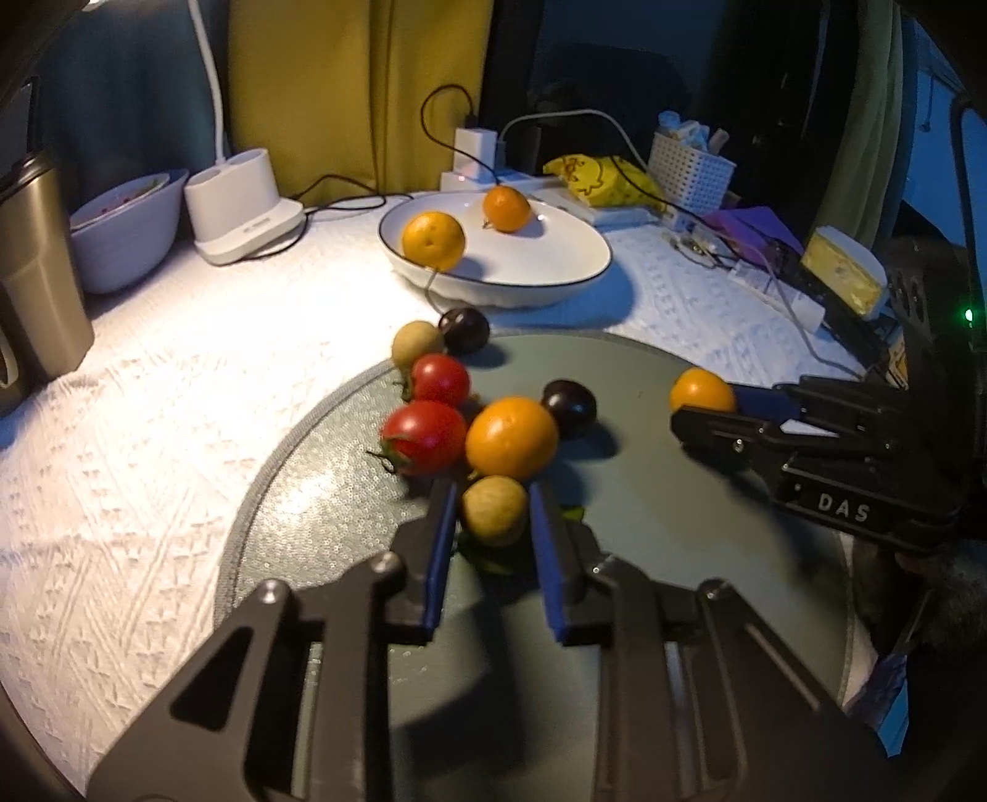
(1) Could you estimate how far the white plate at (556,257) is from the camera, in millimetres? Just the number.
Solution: 293
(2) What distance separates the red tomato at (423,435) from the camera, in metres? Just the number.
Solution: 0.134
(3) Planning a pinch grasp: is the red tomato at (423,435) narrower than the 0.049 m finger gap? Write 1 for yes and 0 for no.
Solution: 1
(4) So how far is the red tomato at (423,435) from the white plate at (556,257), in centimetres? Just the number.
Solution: 22.0
